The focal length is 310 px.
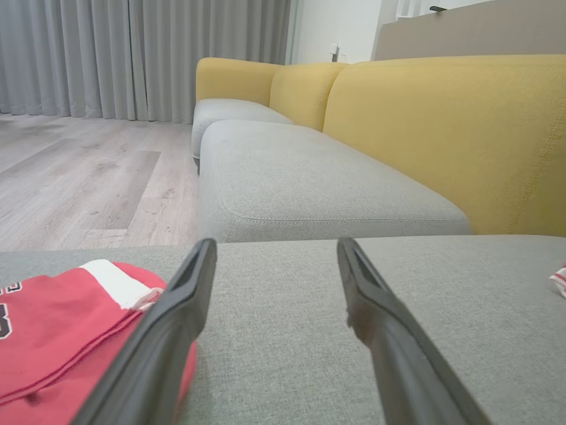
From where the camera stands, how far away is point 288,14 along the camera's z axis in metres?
3.288

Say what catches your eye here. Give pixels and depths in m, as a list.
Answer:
- yellow backrest [489, 127]: 0.688 m

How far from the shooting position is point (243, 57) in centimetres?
332.1

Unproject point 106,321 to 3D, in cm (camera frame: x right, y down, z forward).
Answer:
(-10.2, 6.2, 17.0)

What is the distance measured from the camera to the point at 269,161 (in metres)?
0.760

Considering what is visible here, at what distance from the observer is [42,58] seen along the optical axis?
9.270ft

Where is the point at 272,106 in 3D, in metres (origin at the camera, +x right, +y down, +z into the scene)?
(-0.084, -0.862, 2.542)

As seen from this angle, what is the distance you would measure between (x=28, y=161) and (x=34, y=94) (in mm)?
1831

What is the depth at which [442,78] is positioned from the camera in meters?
0.850

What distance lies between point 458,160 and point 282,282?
26.32 inches

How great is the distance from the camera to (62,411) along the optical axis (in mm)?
126

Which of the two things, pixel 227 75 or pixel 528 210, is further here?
pixel 227 75

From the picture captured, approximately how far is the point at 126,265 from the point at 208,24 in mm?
3537

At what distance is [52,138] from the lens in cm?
217.4

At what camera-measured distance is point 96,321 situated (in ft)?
0.564

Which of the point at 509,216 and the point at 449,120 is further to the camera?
the point at 449,120

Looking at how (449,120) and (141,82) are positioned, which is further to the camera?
(141,82)

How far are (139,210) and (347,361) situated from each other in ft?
4.028
